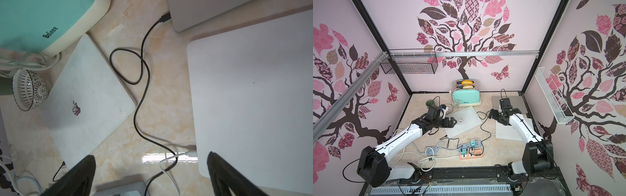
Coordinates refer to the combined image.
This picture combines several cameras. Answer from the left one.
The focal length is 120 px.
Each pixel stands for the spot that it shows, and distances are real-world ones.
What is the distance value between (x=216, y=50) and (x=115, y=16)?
0.716 ft

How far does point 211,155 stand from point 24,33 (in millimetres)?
376

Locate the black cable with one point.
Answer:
(142, 49)

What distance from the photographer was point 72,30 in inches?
9.82

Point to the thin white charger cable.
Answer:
(191, 154)

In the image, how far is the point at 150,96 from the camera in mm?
238

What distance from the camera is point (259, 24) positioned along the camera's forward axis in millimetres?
163

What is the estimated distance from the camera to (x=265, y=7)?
167mm

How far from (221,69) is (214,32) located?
57 mm

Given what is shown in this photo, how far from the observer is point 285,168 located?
0.553 feet

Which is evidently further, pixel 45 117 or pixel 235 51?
pixel 45 117

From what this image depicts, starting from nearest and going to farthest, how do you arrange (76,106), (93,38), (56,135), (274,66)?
(274,66), (93,38), (76,106), (56,135)

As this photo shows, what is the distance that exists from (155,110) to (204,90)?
99 mm

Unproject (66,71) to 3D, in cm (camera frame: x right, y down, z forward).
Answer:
(-24.4, -6.6, 30.0)

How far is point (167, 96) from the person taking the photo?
0.740 feet

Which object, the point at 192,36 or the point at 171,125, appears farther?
the point at 171,125

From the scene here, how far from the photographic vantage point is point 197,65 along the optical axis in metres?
0.20

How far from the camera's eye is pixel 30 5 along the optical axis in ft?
0.59

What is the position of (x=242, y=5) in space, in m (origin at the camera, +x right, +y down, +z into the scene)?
(0.127, -0.127, 0.175)
